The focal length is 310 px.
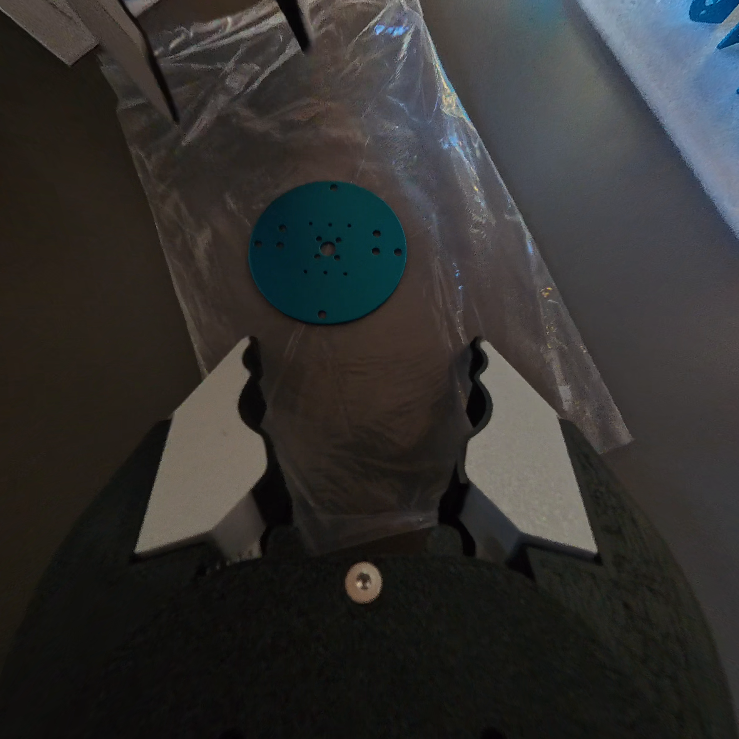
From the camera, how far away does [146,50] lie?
0.125 m

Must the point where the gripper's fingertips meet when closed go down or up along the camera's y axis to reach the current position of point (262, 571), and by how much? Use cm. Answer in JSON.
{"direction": "down", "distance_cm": 4.8}

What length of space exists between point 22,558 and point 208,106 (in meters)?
0.240

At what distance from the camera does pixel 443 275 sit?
159 millimetres

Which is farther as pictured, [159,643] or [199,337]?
[199,337]

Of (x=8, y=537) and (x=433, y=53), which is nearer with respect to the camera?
(x=8, y=537)

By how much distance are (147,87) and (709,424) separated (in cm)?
29.6

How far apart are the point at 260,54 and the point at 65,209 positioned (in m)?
0.141

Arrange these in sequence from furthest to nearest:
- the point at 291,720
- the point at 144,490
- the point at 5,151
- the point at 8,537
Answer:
the point at 5,151 → the point at 8,537 → the point at 144,490 → the point at 291,720

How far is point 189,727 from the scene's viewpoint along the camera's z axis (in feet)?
0.121

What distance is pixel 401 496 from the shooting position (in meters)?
0.138

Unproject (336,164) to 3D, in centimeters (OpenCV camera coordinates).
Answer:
(-1.8, -11.2, 17.0)

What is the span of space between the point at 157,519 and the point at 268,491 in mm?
21

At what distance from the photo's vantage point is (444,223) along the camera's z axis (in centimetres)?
16.4

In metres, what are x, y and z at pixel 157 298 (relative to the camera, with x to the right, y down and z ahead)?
(-0.105, -0.035, 0.154)

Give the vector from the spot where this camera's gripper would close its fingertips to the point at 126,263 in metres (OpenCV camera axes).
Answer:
(-0.123, -0.039, 0.005)

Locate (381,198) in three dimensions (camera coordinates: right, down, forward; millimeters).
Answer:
(7, -92, 167)

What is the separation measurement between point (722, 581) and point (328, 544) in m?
0.169

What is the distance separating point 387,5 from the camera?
0.629 feet

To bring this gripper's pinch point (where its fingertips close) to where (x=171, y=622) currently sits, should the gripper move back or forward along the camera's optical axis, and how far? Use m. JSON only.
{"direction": "back", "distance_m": 0.107}

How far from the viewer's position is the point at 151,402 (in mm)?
144

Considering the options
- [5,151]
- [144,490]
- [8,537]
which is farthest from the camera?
[5,151]

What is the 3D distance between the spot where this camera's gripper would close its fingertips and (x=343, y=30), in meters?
0.194

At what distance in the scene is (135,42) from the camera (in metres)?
0.122

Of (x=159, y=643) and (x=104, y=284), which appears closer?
(x=159, y=643)

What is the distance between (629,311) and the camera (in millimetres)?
156

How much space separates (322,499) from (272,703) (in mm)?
101
